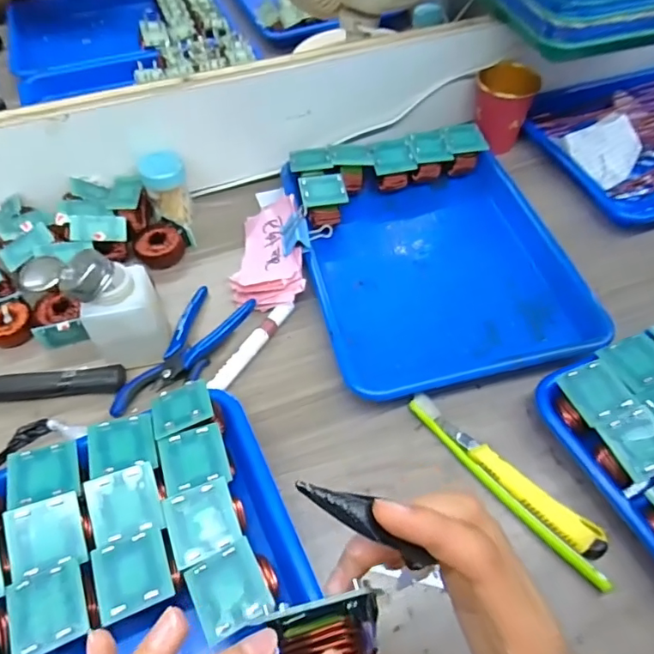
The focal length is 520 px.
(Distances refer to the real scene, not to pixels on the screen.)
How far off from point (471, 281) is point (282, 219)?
0.208 m

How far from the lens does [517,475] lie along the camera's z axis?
40.2cm

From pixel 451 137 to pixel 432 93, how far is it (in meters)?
0.076

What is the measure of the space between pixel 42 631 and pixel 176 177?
1.345 feet

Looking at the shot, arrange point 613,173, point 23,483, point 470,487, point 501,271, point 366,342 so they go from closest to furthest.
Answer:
point 23,483 < point 470,487 < point 366,342 < point 501,271 < point 613,173

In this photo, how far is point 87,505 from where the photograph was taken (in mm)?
351

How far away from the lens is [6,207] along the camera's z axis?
52.6 cm

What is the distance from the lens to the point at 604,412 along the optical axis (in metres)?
0.389

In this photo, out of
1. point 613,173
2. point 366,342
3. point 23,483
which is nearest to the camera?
point 23,483

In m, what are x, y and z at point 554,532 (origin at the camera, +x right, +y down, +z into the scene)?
(0.166, 0.151, 0.382)

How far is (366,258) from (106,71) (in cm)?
49.2

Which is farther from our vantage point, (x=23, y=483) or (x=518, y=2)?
(x=518, y=2)

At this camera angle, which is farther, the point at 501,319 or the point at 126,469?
the point at 501,319

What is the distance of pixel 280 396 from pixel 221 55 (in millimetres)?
547

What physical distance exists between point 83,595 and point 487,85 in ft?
2.173

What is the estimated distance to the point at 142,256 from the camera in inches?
20.91

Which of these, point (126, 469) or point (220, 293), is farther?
point (220, 293)

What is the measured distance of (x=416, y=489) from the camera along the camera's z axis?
40.9 cm

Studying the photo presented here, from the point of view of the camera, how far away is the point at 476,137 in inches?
24.24

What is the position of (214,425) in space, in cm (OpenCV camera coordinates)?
(-8.4, 7.3, 38.8)

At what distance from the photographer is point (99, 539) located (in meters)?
0.342

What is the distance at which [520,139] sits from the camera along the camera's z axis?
69.6cm

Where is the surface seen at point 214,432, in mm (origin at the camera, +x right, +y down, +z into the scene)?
(-83, 78, 386)
